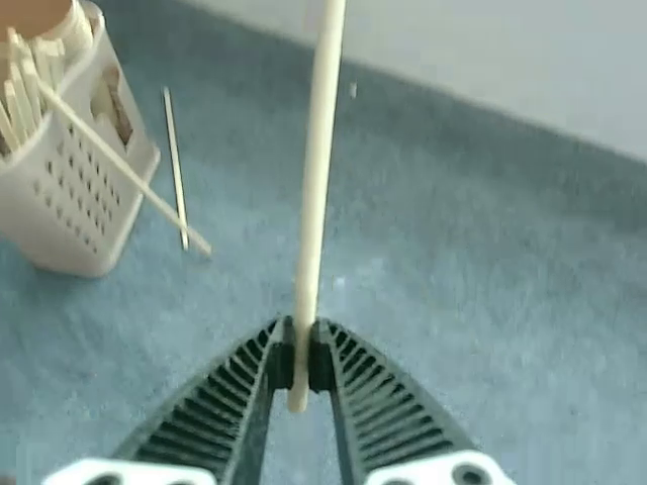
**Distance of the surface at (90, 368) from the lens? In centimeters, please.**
33.5 centimeters

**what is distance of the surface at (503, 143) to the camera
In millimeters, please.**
468 millimeters

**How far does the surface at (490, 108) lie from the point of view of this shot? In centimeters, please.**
49.0 centimeters

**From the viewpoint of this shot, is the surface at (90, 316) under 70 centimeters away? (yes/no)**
yes

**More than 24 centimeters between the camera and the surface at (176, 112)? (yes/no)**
yes

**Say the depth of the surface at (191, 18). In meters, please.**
0.506 meters

